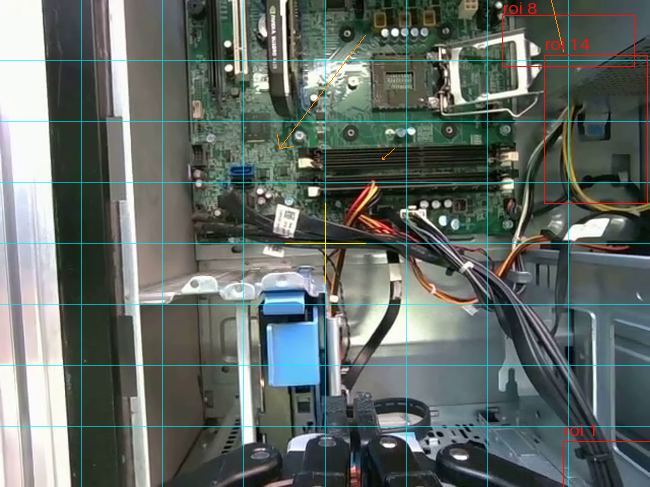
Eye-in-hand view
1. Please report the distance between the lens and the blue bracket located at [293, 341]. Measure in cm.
16.7 cm
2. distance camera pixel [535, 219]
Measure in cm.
31.6 cm
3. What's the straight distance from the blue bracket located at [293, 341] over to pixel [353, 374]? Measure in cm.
12.8 cm
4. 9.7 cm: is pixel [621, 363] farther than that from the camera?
Yes
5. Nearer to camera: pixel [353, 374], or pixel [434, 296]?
Pixel [353, 374]
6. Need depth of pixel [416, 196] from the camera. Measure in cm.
30.4 cm
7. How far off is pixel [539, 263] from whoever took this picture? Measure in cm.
27.2 cm
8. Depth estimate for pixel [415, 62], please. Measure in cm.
30.1 cm
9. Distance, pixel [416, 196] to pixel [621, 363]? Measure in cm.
16.2 cm
